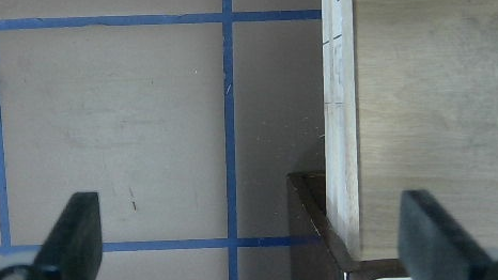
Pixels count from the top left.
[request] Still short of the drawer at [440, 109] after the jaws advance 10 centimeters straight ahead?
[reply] Yes.
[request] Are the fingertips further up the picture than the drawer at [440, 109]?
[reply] No.
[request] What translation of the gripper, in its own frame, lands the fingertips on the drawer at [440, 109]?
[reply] 16.4 centimeters to the right, 3.8 centimeters down, 24.0 centimeters forward.
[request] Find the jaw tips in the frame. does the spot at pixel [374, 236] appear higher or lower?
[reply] Lower.
